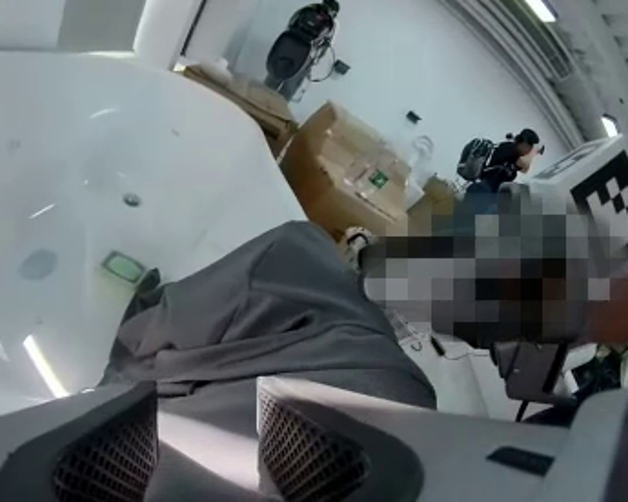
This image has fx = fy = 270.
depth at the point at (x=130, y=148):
2.4 ft
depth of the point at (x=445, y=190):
11.8 ft
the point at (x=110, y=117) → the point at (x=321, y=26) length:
6.4 ft
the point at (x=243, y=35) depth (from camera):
7.1 ft
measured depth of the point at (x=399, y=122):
11.4 ft
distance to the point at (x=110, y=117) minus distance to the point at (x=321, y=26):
-4.1 ft
